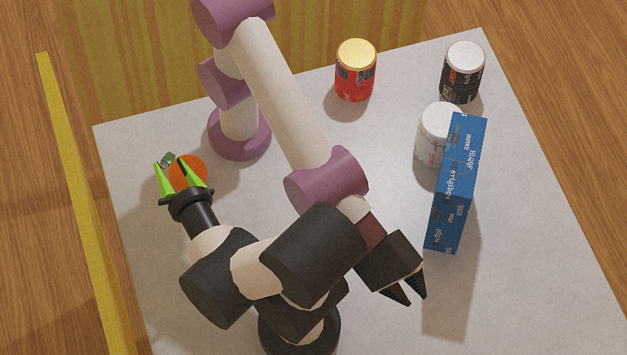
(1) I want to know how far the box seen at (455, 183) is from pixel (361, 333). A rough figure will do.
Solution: Approximately 0.3m.
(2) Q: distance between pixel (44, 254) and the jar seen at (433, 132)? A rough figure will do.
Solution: Approximately 1.2m.
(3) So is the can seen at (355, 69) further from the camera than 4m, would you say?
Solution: No.
